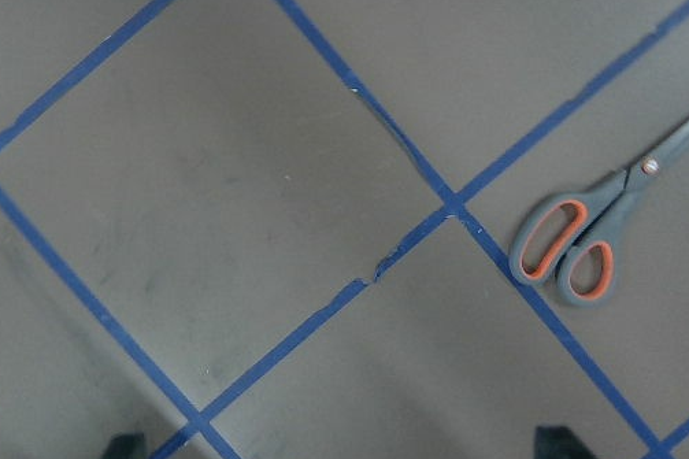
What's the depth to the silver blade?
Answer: Approx. 447 mm.
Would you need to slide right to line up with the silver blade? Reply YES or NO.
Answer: YES.
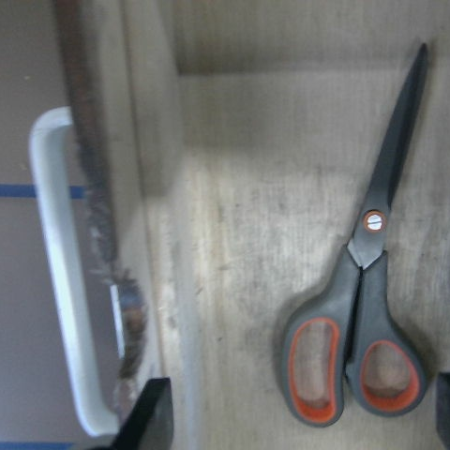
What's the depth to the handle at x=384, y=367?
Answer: Approx. 238 mm.
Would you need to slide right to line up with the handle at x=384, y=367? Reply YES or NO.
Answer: YES.
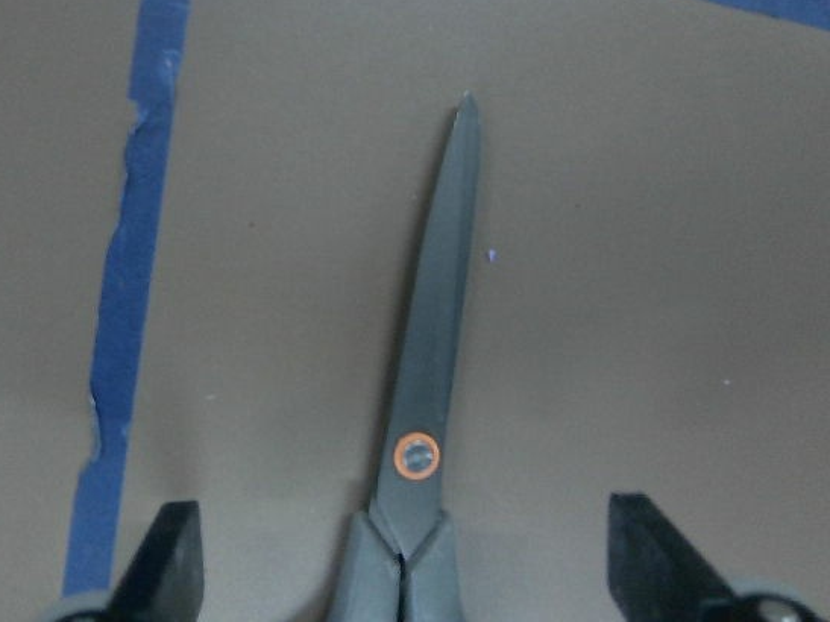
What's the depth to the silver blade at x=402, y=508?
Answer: Approx. 160 mm.
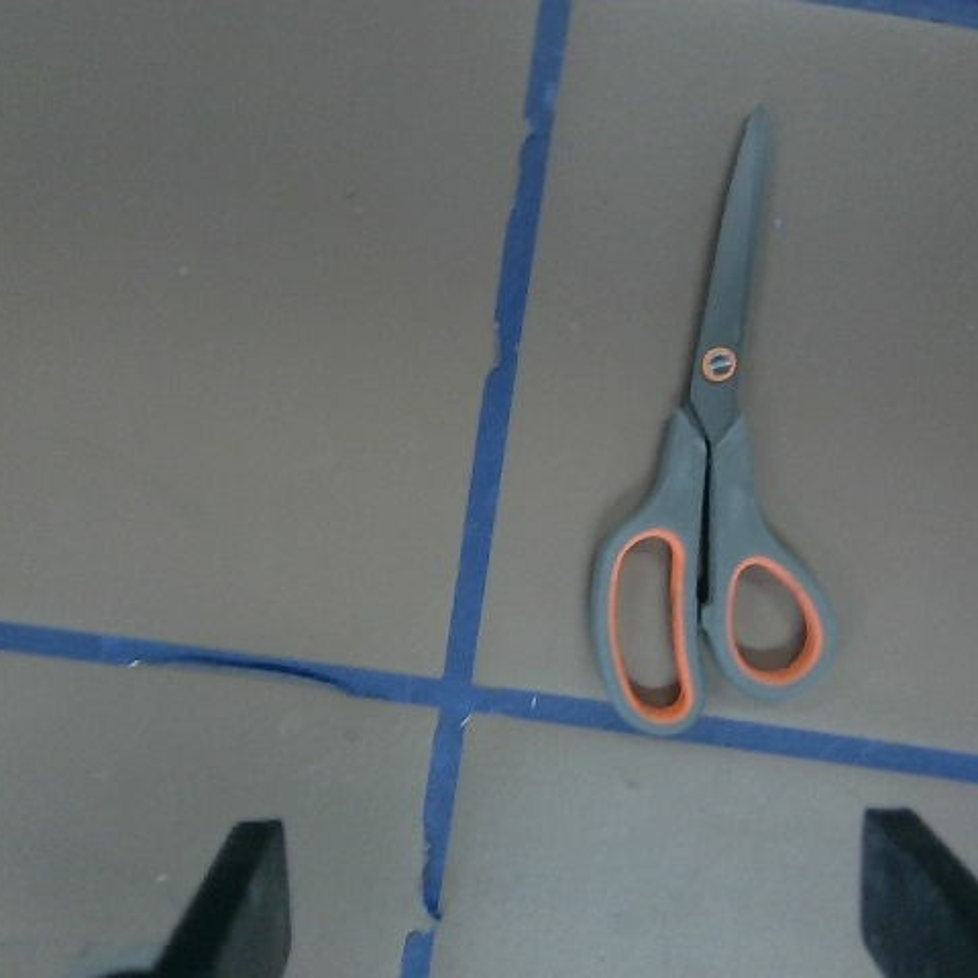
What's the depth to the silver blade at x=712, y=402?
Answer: Approx. 300 mm.
